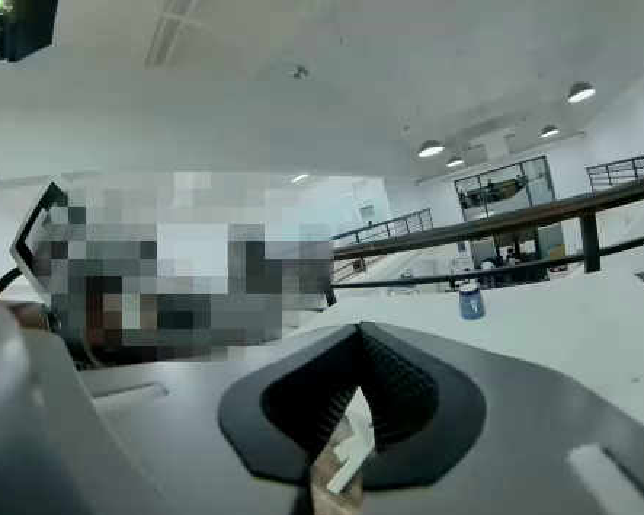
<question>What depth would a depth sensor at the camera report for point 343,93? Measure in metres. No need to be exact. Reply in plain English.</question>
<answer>Roughly 3.1 meters from the viewpoint.</answer>
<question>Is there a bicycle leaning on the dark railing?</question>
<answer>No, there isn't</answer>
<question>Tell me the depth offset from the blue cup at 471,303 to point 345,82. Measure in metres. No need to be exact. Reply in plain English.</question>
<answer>Approximately 2.3 meters.</answer>
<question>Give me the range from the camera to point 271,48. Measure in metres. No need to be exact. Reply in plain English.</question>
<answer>It's about 2.1 meters away.</answer>
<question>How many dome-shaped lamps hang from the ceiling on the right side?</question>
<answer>Four</answer>
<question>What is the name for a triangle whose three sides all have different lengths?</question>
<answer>It is called a scalene triangle.</answer>
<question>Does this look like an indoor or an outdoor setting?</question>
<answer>Indoor</answer>
